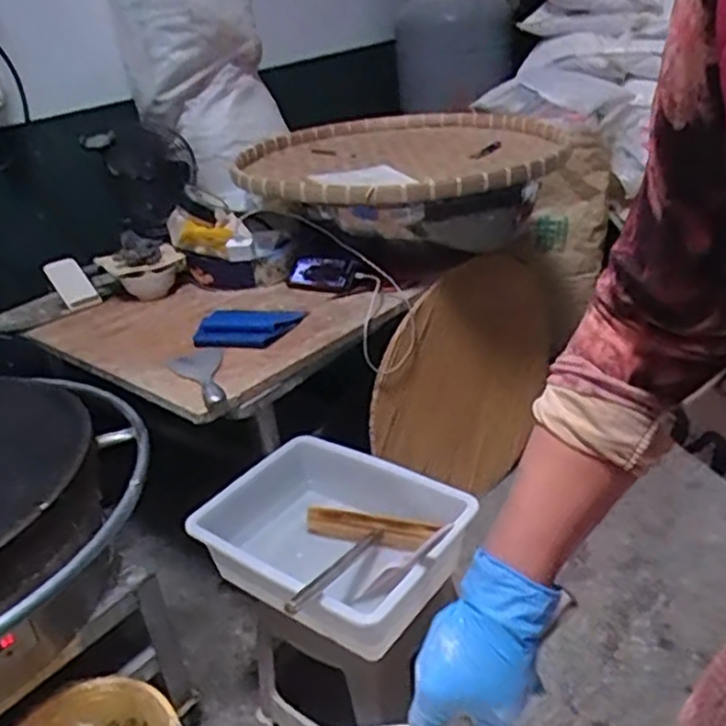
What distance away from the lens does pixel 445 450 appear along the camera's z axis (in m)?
1.60

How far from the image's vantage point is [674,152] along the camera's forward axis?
0.33 metres

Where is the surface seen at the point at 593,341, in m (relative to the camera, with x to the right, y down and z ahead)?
(0.142, -0.013, 0.454)

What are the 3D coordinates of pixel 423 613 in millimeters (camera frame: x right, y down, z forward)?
(86, 357, 1045)

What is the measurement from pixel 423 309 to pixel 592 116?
2.857 ft

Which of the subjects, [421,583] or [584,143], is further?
[584,143]

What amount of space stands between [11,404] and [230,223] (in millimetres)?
550

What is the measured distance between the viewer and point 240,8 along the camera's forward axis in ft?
5.05

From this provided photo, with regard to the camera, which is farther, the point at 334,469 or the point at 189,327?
the point at 189,327

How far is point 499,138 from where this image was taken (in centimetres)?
171.4

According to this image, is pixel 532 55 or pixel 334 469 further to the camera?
pixel 532 55

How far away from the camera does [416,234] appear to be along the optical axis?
145.8 centimetres

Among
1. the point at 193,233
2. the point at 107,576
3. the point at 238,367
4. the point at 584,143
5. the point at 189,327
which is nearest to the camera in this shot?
the point at 107,576

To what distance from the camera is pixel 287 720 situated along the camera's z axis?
122.7 cm

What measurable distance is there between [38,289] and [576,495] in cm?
165.3

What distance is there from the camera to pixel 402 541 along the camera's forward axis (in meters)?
1.10

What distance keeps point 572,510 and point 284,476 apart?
80.0 centimetres

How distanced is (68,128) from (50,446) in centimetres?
78.8

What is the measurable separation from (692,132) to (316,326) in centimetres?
103.3

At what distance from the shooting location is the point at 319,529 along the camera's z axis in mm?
1169

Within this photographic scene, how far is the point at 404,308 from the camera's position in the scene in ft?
4.57

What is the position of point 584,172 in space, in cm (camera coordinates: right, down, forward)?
(59.5, -51.3, 197.6)

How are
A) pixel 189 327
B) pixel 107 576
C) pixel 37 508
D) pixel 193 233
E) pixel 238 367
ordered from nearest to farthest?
pixel 37 508 < pixel 107 576 < pixel 238 367 < pixel 189 327 < pixel 193 233
